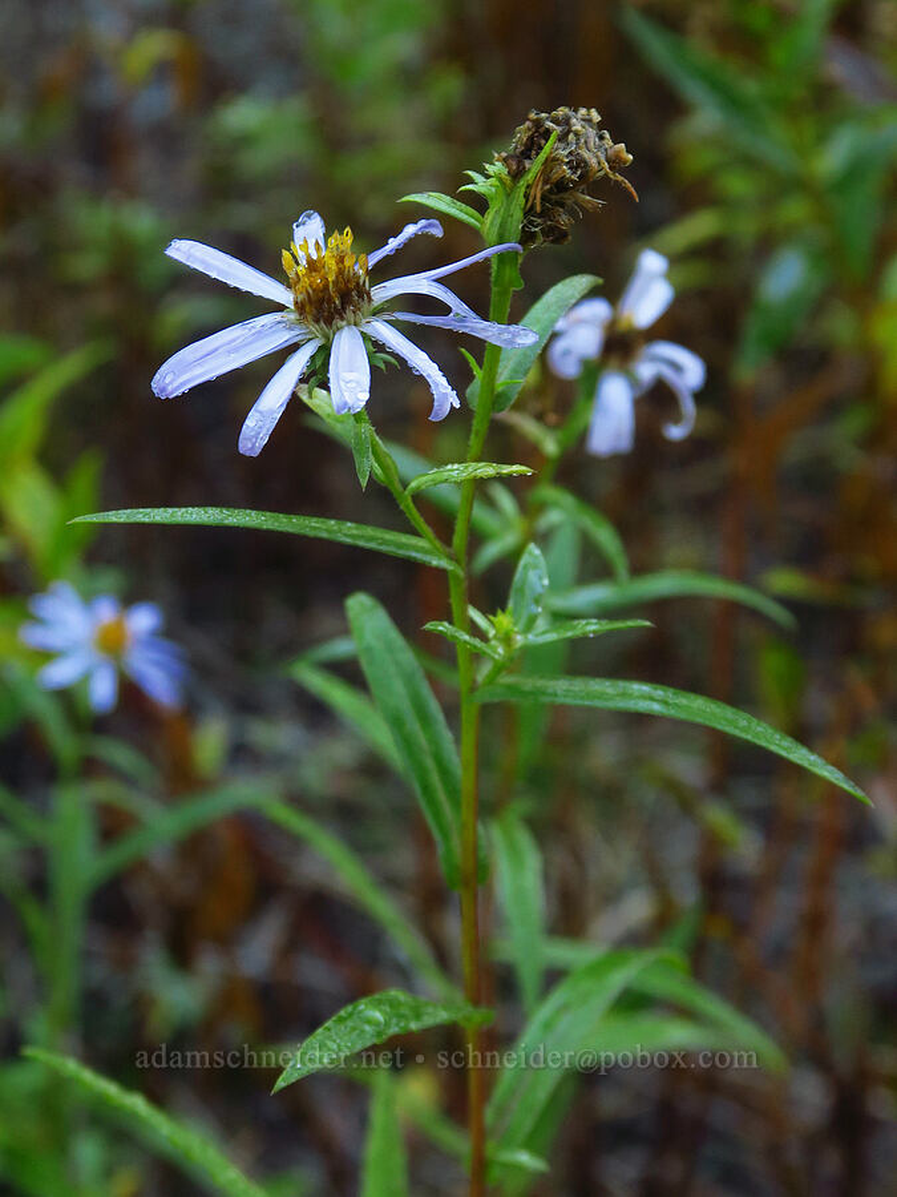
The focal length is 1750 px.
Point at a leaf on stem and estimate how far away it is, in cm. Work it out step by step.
Position in the image: (372, 1030)
Edges: (274, 1088), (489, 1011)
Apparent size = √((489 − 274)² + (1088 − 1011)²) = 228 px
Physical size ≈ 2.4 cm
Depth = focal length × physical size / apparent size = 1750 × 2.4 / 228 = 18.4 cm
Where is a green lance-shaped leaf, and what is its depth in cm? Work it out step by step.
Position in the image: (666, 709)
Edges: (480, 690), (868, 799)
Apparent size = √((868 − 480)² + (799 − 690)²) = 403 px
Physical size ≈ 4.2 cm
Depth = focal length × physical size / apparent size = 1750 × 4.2 / 403 = 18.2 cm
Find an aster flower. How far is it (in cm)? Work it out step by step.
Position in the image: (326, 321)
Edges: (156, 374), (536, 334)
Apparent size = √((536 − 156)² + (374 − 334)²) = 382 px
Physical size ≈ 4.0 cm
Depth = focal length × physical size / apparent size = 1750 × 4.0 / 382 = 18.3 cm
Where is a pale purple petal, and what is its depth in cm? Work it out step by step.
Position in the image: (225, 353)
Edges: (152, 385), (303, 325)
Apparent size = √((303 − 152)² + (385 − 325)²) = 162 px
Physical size ≈ 1.7 cm
Depth = focal length × physical size / apparent size = 1750 × 1.7 / 162 = 18.4 cm
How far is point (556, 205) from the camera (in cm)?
17.7
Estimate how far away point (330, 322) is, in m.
0.186
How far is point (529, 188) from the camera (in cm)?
17.5
